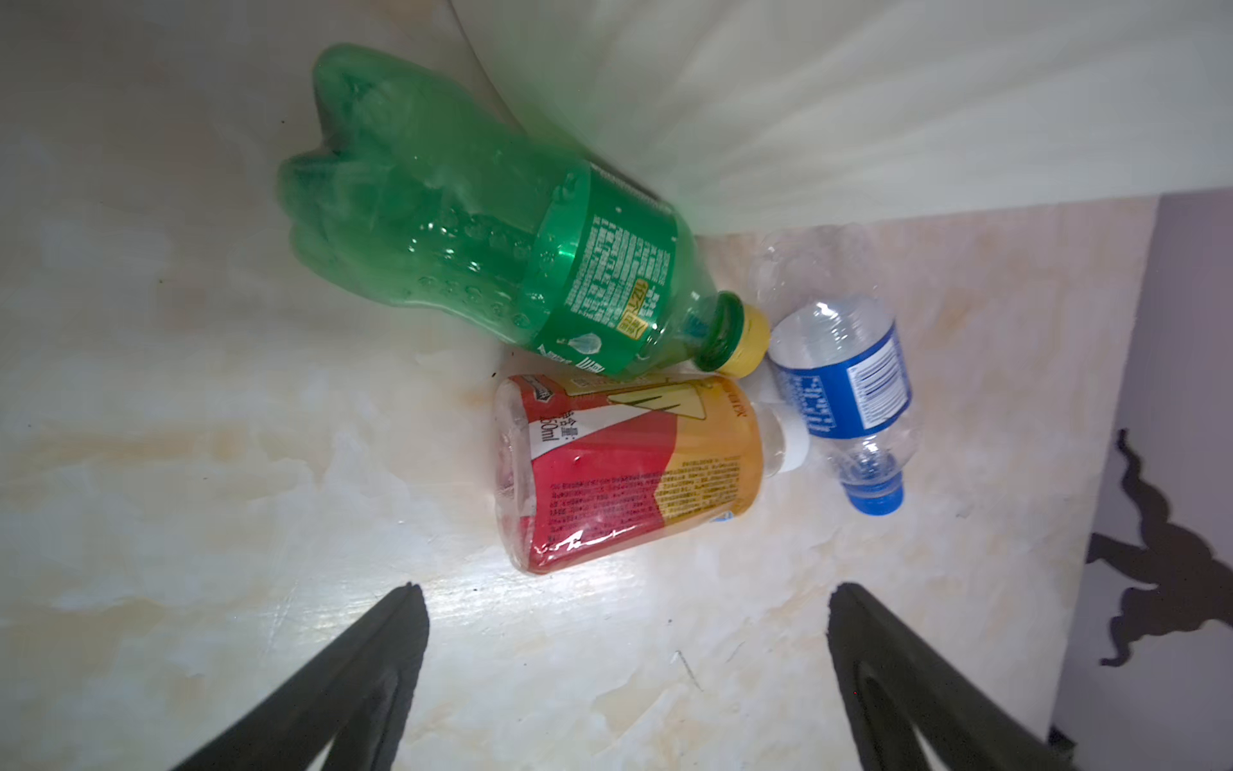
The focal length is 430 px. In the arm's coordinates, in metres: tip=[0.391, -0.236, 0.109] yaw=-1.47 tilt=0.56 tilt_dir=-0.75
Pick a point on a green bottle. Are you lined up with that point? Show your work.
Green bottle: pixel (443, 212)
Going straight down, the gripper lands at: (561, 532)
Error right in the image ≈ -0.030 m
Error up in the image ≈ 0.085 m
Image right, in the arm's axes = (cos(yaw), sin(yaw)) = (cos(-1.47), sin(-1.47)) = (0.101, -0.995)
Image up, in the arm's axes = (-sin(yaw), cos(yaw)) = (0.995, 0.101)
Move = error right × image right + error up × image up = -0.030 × (0.101, -0.995) + 0.085 × (0.995, 0.101) = (0.082, 0.038) m
Goal = tip + move = (0.391, -0.236) + (0.082, 0.038) = (0.473, -0.198) m
Length of the move = √(0.082² + 0.038²) = 0.090 m
Lined up (within 0.02 m)? 0.090 ≥ 0.02, so no
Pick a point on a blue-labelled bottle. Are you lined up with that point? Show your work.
Blue-labelled bottle: pixel (837, 354)
Going straight down, the gripper lands at: (561, 532)
Error right in the image ≈ 0.126 m
Error up in the image ≈ 0.046 m
Image right, in the arm's axes = (cos(yaw), sin(yaw)) = (cos(-1.47), sin(-1.47)) = (0.101, -0.995)
Image up, in the arm's axes = (-sin(yaw), cos(yaw)) = (0.995, 0.101)
Move = error right × image right + error up × image up = 0.126 × (0.101, -0.995) + 0.046 × (0.995, 0.101) = (0.058, -0.121) m
Goal = tip + move = (0.391, -0.236) + (0.058, -0.121) = (0.449, -0.357) m
Length of the move = √(0.058² + (-0.121)²) = 0.134 m
Lined up (within 0.02 m)? 0.134 ≥ 0.02, so no
